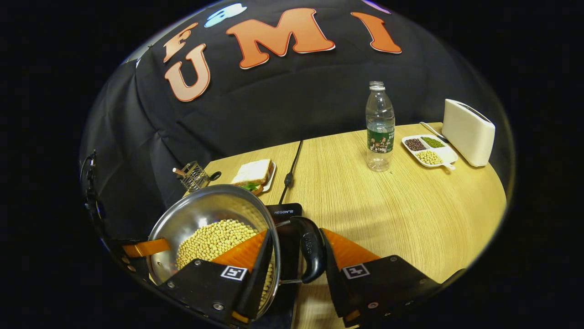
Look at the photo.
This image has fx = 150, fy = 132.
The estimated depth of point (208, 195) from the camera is 0.207 metres.
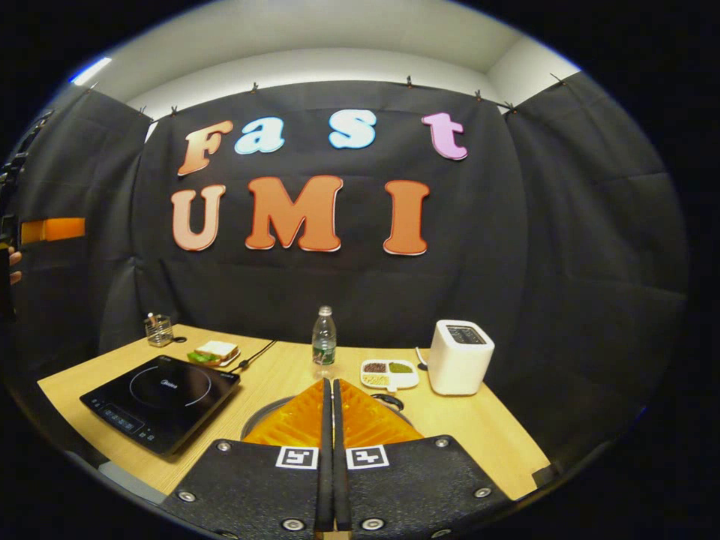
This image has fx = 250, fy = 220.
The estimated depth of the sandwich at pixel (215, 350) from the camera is 0.543 metres.
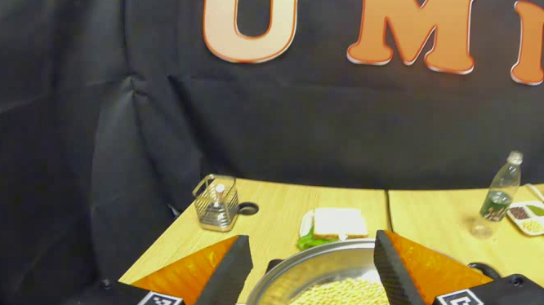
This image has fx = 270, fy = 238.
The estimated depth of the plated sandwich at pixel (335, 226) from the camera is 0.495 metres.
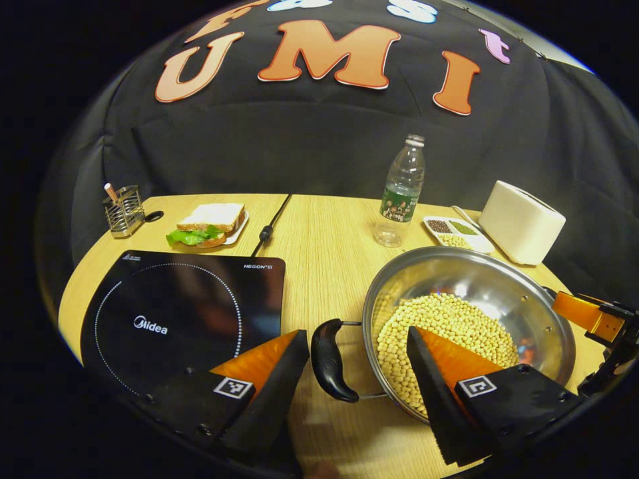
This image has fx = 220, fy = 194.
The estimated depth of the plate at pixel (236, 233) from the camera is 0.381 metres.
